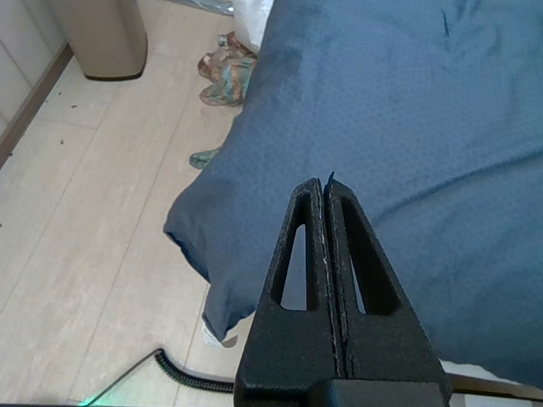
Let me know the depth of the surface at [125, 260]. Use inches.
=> 36.7
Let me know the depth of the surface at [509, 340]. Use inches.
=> 14.7
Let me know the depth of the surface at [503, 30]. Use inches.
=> 16.5
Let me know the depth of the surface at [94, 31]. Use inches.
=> 41.6
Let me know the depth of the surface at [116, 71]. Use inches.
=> 46.0
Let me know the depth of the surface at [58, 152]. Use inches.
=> 42.5
